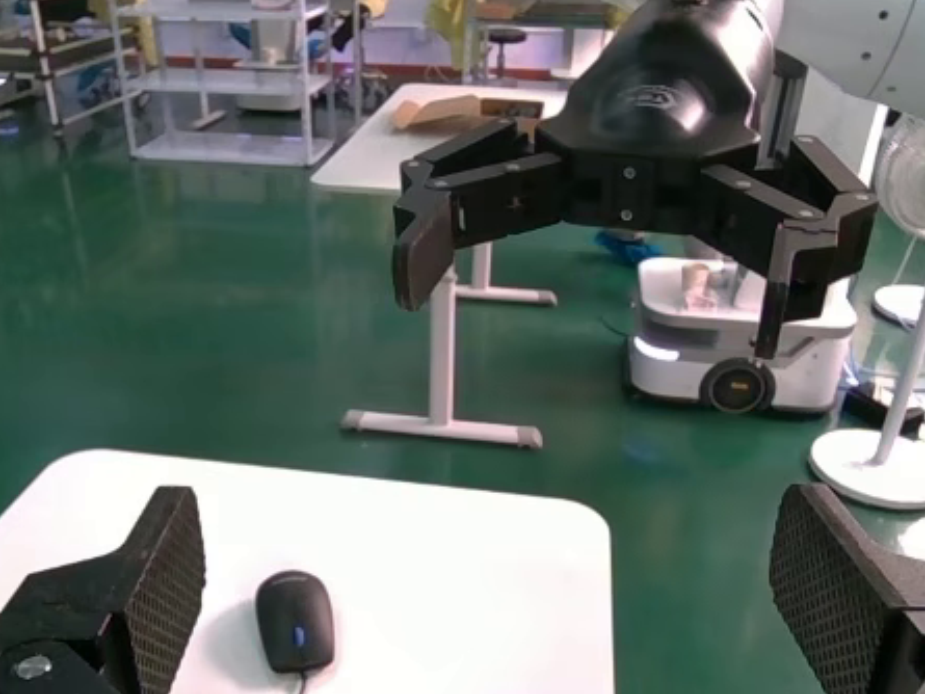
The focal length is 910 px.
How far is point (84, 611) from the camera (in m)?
0.12
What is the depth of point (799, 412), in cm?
240.2
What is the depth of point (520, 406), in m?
2.41
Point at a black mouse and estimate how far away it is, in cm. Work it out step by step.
Position in the image: (296, 630)
Endpoints: (288, 572), (302, 671)
Size in pixels = sqrt((302 - 288)^2 + (671 - 572)^2) = 100 px
Physical size ≈ 7.6 cm
Depth = focal length * physical size / size in pixels = 910 * 7.6 / 100 = 69.2 cm
